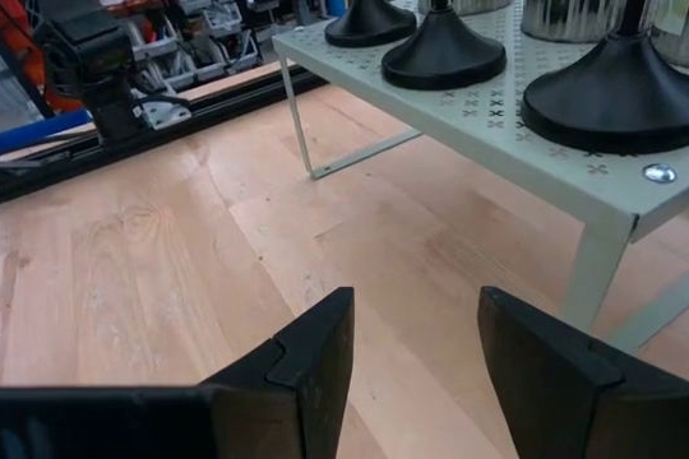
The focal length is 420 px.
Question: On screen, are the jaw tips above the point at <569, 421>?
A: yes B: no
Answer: A

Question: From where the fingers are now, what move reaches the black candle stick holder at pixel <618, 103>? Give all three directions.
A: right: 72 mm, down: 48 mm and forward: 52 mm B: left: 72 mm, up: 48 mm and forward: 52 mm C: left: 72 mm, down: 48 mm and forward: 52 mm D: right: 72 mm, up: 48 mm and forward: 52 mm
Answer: D

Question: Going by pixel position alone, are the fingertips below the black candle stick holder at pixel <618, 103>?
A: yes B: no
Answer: A

